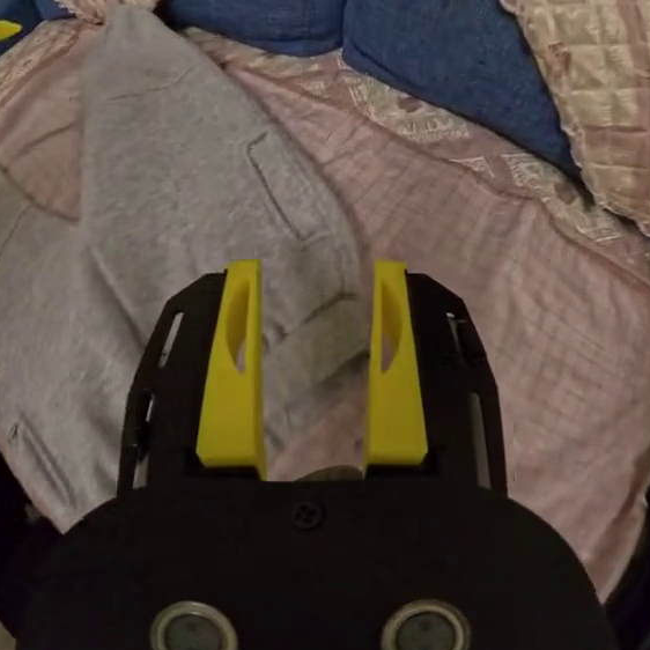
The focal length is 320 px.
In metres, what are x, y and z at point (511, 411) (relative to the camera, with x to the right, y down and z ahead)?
(0.178, 0.089, 0.282)

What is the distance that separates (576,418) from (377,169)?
0.355 metres

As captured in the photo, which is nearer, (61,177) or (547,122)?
(547,122)

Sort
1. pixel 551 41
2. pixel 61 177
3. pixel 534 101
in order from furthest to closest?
pixel 61 177, pixel 534 101, pixel 551 41

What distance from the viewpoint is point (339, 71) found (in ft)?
1.318

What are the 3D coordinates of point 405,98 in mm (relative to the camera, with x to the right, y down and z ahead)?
(117, -320, 383)

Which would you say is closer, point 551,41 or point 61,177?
point 551,41

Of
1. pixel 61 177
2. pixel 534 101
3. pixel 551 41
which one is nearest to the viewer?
pixel 551 41

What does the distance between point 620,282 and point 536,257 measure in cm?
15.0

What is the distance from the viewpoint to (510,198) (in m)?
0.321

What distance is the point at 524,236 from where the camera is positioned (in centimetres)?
30.2

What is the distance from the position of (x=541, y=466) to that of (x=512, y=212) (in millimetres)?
272

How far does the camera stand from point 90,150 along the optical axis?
33.8 centimetres

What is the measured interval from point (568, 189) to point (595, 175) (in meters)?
0.081

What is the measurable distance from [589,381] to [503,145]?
32.5 centimetres

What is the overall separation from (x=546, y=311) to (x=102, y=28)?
0.979 metres

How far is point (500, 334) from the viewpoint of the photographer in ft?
0.959

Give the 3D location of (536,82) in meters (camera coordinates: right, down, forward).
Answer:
(0.226, -0.244, 0.233)

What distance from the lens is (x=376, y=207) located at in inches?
13.01

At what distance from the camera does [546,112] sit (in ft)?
0.833

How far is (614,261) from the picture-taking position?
12.40 inches

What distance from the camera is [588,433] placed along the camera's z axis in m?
0.273

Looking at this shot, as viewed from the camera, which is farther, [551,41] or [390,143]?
[390,143]
